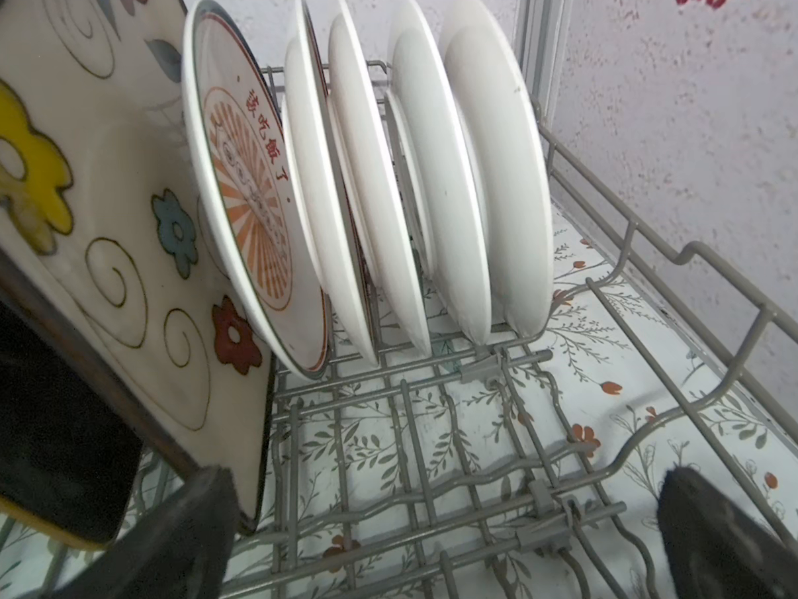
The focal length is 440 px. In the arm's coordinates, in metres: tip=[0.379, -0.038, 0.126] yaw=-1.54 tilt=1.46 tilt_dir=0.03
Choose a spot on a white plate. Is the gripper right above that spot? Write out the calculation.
White plate: pixel (487, 83)
Going straight down, the gripper lands: below the picture
Offset right in the picture: about 0.018 m
Offset up in the picture: about 0.127 m
Picture right, in the arm's axes = (cos(yaw), sin(yaw)) = (cos(-1.54), sin(-1.54)) = (0.031, -1.000)
Picture up, in the arm's axes = (-sin(yaw), cos(yaw)) = (1.000, 0.031)
Move = offset right * picture right + offset up * picture up = 0.018 * (0.031, -1.000) + 0.127 * (1.000, 0.031) = (0.128, -0.014) m
New position = tip + move = (0.379, -0.038) + (0.128, -0.014) = (0.507, -0.052) m
Distance to move = sqrt(0.128^2 + (-0.014)^2) = 0.129 m
Lined up (within 0.02 m)? 0.129 >= 0.02, so no
